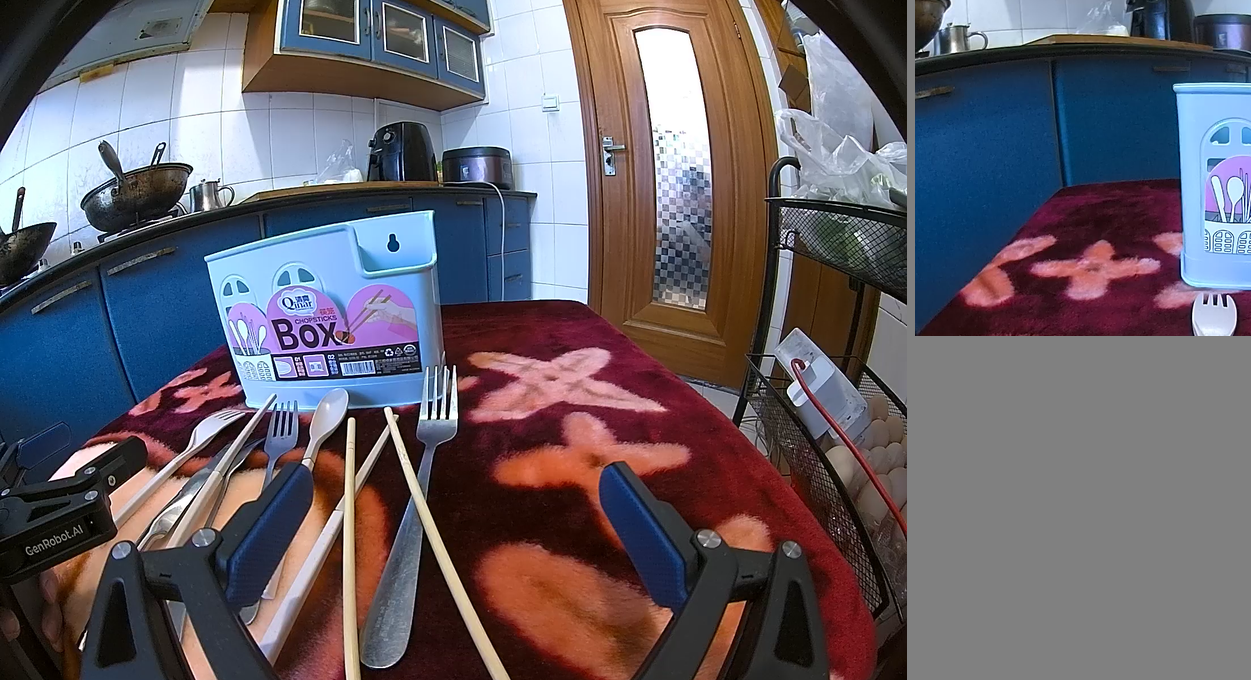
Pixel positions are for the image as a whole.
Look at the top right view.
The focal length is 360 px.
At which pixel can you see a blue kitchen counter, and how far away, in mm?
[918,157], 526 mm

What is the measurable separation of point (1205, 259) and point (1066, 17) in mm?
1234

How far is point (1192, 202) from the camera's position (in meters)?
0.23

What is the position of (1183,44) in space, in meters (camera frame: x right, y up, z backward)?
(0.259, 0.352, -0.919)

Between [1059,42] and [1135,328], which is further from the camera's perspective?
[1059,42]

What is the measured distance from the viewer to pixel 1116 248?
0.31m

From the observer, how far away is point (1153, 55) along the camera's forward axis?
33.42 inches

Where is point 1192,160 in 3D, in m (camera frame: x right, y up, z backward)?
(0.069, 0.006, -0.220)

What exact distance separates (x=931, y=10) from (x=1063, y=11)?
70.1 cm

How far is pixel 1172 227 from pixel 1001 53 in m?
0.42

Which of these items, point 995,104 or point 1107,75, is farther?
point 1107,75

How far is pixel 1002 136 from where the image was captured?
0.62 metres

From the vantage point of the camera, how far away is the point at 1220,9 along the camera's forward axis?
1592 mm

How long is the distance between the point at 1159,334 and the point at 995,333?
0.10 m

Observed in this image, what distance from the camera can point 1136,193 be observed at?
45.9 cm

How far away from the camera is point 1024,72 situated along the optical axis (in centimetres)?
63.5

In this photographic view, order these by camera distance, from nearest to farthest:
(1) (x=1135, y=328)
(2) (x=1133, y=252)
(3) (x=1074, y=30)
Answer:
1. (1) (x=1135, y=328)
2. (2) (x=1133, y=252)
3. (3) (x=1074, y=30)

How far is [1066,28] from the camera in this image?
4.211ft
